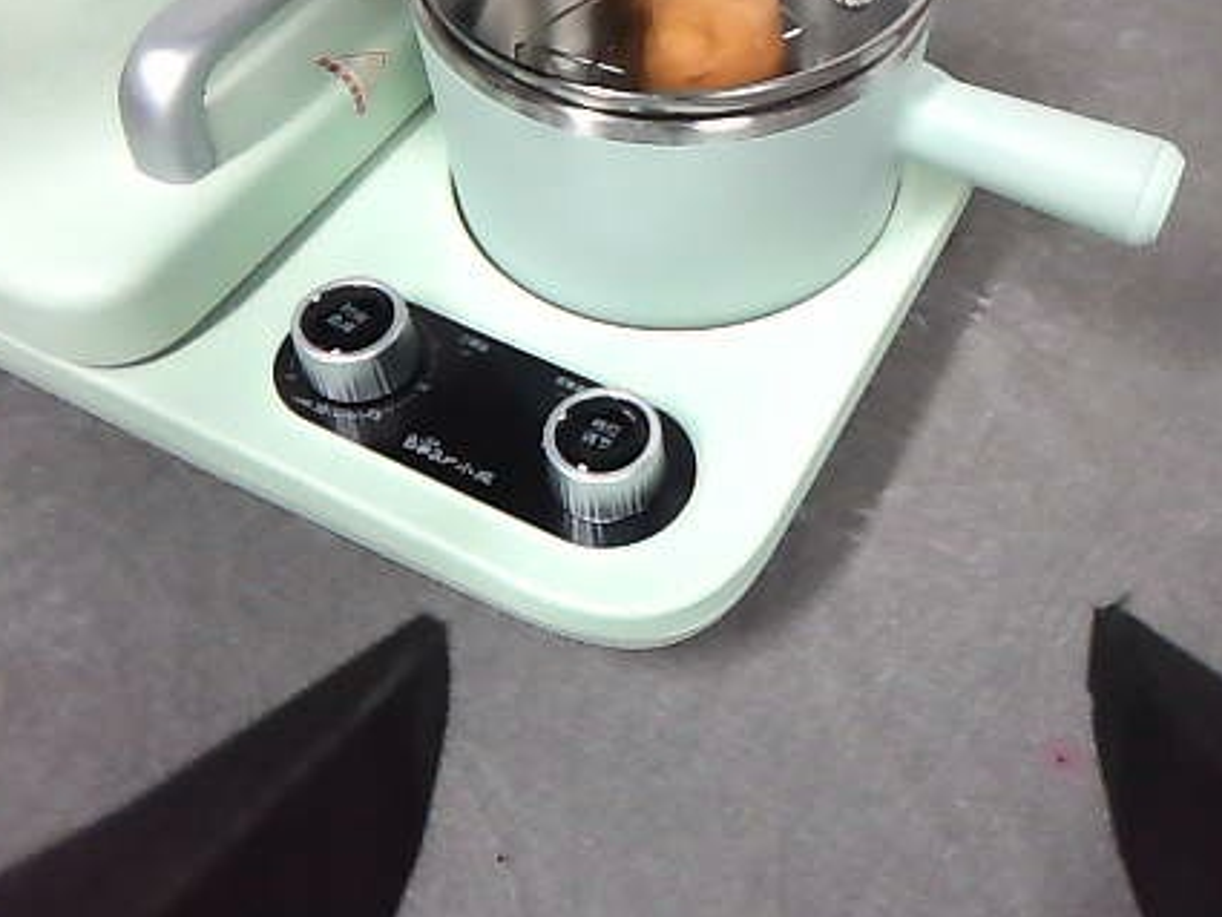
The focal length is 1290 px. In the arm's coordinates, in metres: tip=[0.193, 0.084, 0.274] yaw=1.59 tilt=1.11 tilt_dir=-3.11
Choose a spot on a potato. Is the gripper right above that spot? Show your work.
Potato: pixel (688, 1)
Going straight down, the gripper lands: below the image
Error right in the image: about -0.025 m
Error up in the image: about 0.265 m
Image right, in the arm's axes = (cos(yaw), sin(yaw)) = (cos(1.59), sin(1.59)) = (-0.019, 1.000)
Image up, in the arm's axes = (-sin(yaw), cos(yaw)) = (-1.000, -0.019)
Move = error right * image right + error up * image up = -0.025 * (-0.019, 1.000) + 0.265 * (-1.000, -0.019) = (-0.265, -0.030) m
Goal = tip + move = (0.193, 0.084) + (-0.265, -0.030) = (-0.072, 0.054) m
Length of the move = sqrt((-0.265)^2 + (-0.030)^2) = 0.267 m
Lined up (within 0.02 m)? 0.267 >= 0.02, so no
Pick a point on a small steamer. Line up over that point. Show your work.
Small steamer: pixel (677, 148)
Going straight down, the gripper lands: below the image
Error right in the image: about -0.026 m
Error up in the image: about 0.209 m
Image right, in the arm's axes = (cos(yaw), sin(yaw)) = (cos(1.59), sin(1.59)) = (-0.019, 1.000)
Image up, in the arm's axes = (-sin(yaw), cos(yaw)) = (-1.000, -0.019)
Move = error right * image right + error up * image up = -0.026 * (-0.019, 1.000) + 0.209 * (-1.000, -0.019) = (-0.209, -0.030) m
Goal = tip + move = (0.193, 0.084) + (-0.209, -0.030) = (-0.016, 0.054) m
Length of the move = sqrt((-0.209)^2 + (-0.030)^2) = 0.211 m
Lined up to begin with (within 0.02 m)? 0.211 >= 0.02, so no
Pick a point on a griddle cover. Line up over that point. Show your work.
Griddle cover: pixel (41, 90)
Going straight down, the gripper lands: below the image
Error right in the image: about -0.230 m
Error up in the image: about 0.272 m
Image right, in the arm's axes = (cos(yaw), sin(yaw)) = (cos(1.59), sin(1.59)) = (-0.019, 1.000)
Image up, in the arm's axes = (-sin(yaw), cos(yaw)) = (-1.000, -0.019)
Move = error right * image right + error up * image up = -0.230 * (-0.019, 1.000) + 0.272 * (-1.000, -0.019) = (-0.268, -0.235) m
Goal = tip + move = (0.193, 0.084) + (-0.268, -0.235) = (-0.075, -0.151) m
Length of the move = sqrt((-0.268)^2 + (-0.235)^2) = 0.356 m
Lined up to begin with (within 0.02 m)? 0.356 >= 0.02, so no
